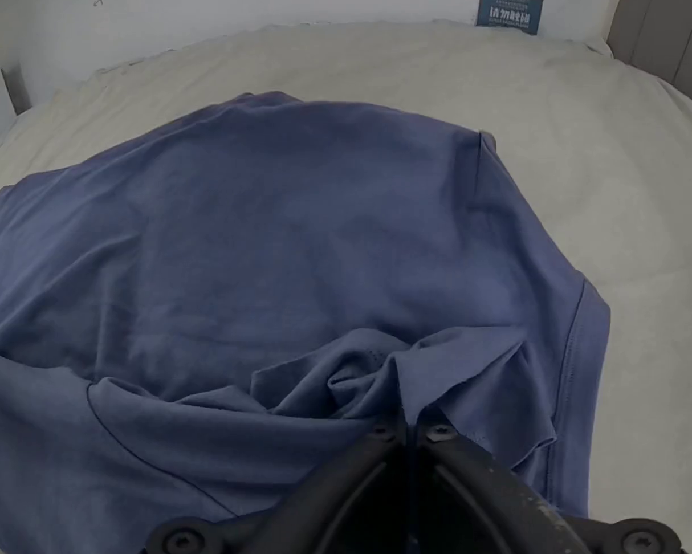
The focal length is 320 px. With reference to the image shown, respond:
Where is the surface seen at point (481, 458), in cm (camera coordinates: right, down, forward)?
(3.2, 4.7, 6.9)

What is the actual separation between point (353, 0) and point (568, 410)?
0.95 meters

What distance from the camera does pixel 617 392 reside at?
99 mm

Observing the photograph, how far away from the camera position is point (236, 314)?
146 mm

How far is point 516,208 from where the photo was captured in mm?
134

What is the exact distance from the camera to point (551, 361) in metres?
0.11

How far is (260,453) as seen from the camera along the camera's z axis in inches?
4.04

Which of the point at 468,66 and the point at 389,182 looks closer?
the point at 389,182

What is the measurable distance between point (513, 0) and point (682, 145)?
0.69 metres

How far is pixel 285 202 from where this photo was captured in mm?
174

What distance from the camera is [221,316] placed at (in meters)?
0.15

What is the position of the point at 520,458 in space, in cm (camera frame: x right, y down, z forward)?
(6.0, 6.7, 9.3)

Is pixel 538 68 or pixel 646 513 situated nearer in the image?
pixel 646 513

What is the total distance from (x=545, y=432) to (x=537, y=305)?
0.05m

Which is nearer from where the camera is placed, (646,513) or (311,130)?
(646,513)

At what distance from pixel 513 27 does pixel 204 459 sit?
102.5cm

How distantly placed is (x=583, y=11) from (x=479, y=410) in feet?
3.45

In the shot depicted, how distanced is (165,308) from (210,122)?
13.2 centimetres

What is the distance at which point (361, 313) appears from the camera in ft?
0.44

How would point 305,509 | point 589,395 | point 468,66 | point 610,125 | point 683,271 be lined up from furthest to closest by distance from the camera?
point 468,66, point 610,125, point 683,271, point 589,395, point 305,509

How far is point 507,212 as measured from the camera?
0.14 metres

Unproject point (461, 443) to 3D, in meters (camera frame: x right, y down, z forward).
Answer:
(0.029, 0.046, 0.077)

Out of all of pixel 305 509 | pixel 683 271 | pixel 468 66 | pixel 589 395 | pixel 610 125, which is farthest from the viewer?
pixel 468 66
